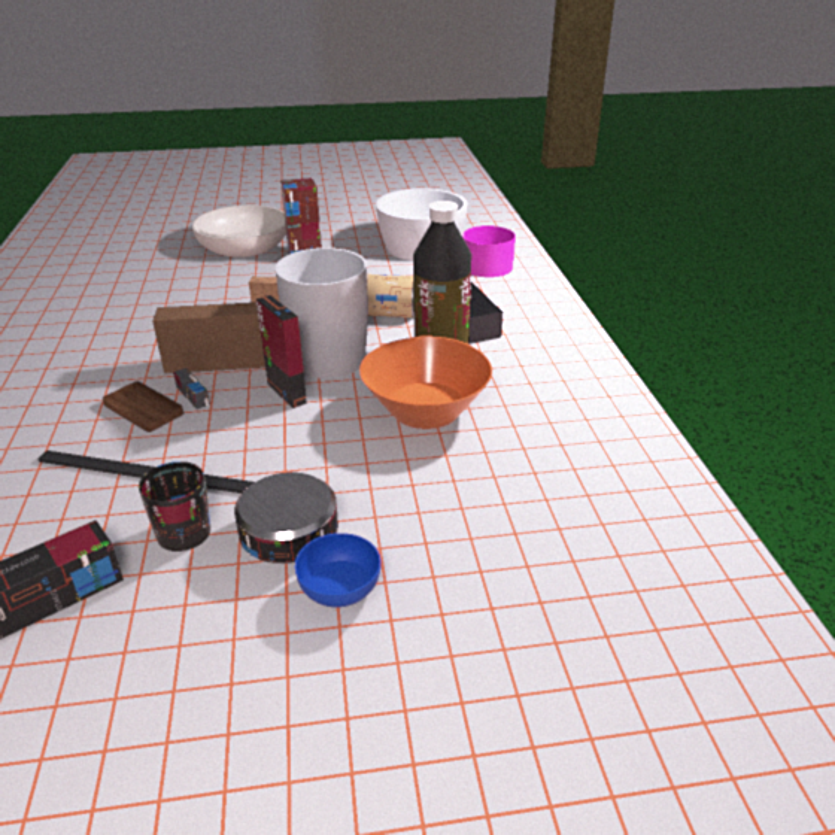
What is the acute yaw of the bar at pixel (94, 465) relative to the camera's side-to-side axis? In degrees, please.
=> 13
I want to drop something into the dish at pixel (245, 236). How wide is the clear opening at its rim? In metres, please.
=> 0.141
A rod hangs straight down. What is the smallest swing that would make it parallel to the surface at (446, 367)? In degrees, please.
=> 33
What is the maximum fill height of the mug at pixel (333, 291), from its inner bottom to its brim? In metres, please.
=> 0.115
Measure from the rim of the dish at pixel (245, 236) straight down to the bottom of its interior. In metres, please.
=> 0.035
